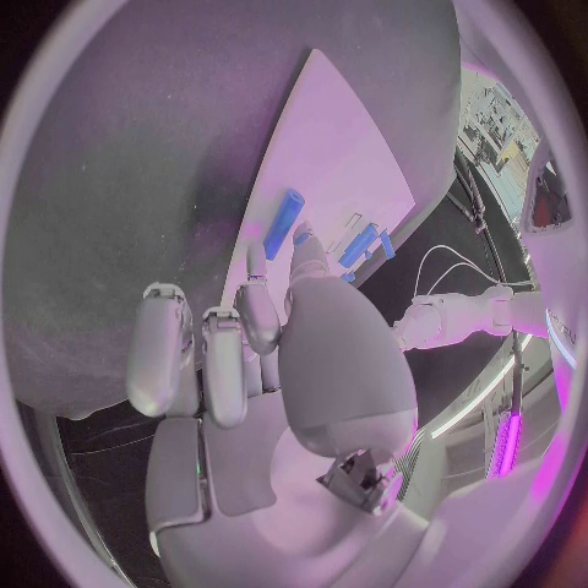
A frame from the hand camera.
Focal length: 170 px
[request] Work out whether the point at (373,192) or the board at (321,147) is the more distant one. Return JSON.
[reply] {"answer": "point at (373,192)"}
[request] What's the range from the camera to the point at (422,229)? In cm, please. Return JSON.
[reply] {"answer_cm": 58.4}
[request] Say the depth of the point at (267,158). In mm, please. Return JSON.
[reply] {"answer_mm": 83}
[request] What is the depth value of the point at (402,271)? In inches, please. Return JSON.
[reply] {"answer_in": 27.0}
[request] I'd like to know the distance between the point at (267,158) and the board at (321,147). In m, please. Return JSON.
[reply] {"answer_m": 0.039}
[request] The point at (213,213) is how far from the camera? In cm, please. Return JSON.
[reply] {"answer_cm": 9.6}
